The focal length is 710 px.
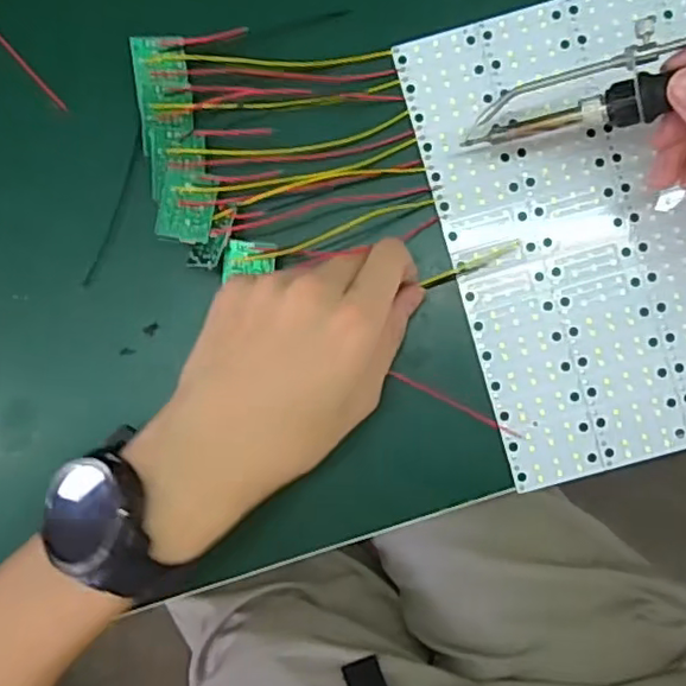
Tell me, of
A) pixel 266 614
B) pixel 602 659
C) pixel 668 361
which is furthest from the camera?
pixel 266 614

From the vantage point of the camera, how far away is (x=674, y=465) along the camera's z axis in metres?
1.129

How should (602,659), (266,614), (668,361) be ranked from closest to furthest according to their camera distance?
(668,361) < (602,659) < (266,614)

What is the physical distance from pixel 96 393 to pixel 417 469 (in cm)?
17.1

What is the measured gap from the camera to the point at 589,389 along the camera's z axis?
35.5 cm

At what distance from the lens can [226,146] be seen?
36.5 centimetres

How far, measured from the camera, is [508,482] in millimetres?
357

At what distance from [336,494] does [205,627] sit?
0.243 m

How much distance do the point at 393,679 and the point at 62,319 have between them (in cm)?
30.8

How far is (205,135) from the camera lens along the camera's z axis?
0.362m

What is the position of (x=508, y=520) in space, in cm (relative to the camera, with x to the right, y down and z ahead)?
(12.0, 12.7, 50.1)

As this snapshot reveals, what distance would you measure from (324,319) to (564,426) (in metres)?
0.143

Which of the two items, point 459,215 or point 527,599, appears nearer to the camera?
point 459,215

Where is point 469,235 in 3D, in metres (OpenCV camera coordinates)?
(0.066, -0.055, 0.360)

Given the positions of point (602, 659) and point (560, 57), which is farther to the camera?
point (602, 659)

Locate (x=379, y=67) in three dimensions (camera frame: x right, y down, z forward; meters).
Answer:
(0.020, -0.144, 0.369)

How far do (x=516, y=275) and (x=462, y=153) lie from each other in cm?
6.9

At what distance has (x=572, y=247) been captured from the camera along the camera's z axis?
35.7 cm

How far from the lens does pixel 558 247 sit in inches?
14.08

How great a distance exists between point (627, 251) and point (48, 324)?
0.990ft

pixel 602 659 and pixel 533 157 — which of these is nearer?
pixel 533 157

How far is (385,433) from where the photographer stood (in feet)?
1.210

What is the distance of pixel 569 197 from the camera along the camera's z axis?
14.09 inches
